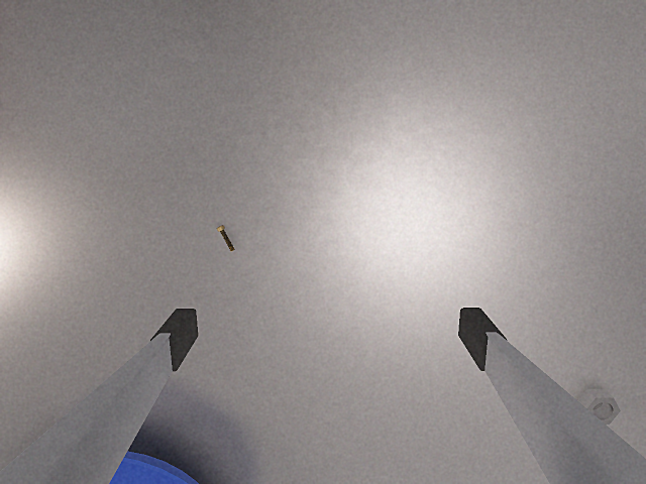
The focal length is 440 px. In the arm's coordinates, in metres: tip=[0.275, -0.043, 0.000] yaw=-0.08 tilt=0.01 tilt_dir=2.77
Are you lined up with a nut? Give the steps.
Nut: pixel (607, 405)
Spot straight below the gripper: (328, 253)
Error right in the image ≈ 0.178 m
Error up in the image ≈ -0.100 m
Image right, in the arm's axes = (cos(yaw), sin(yaw)) = (cos(-0.08), sin(-0.08)) = (0.997, -0.080)
Image up, in the arm's axes = (-sin(yaw), cos(yaw)) = (0.080, 0.997)
Move = error right × image right + error up × image up = 0.178 × (0.997, -0.080) + (-0.100) × (0.080, 0.997) = (0.169, -0.114) m
Target = tip + move = (0.275, -0.043) + (0.169, -0.114) = (0.444, -0.157) m
Length of the move = √(0.169² + (-0.114)²) = 0.204 m
Lined up (within 0.02 m)? 0.204 ≥ 0.02, so no
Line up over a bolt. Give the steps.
Bolt: pixel (225, 237)
Spot straight below the gripper: (328, 253)
Error right in the image ≈ -0.061 m
Error up in the image ≈ 0.011 m
Image right, in the arm's axes = (cos(yaw), sin(yaw)) = (cos(-0.08), sin(-0.08)) = (0.997, -0.080)
Image up, in the arm's axes = (-sin(yaw), cos(yaw)) = (0.080, 0.997)
Move = error right × image right + error up × image up = -0.061 × (0.997, -0.080) + 0.011 × (0.080, 0.997) = (-0.060, 0.016) m
Target = tip + move = (0.275, -0.043) + (-0.060, 0.016) = (0.215, -0.027) m
Length of the move = √((-0.060)² + 0.016²) = 0.062 m
Lined up to begin with (within 0.02 m)? 0.062 ≥ 0.02, so no
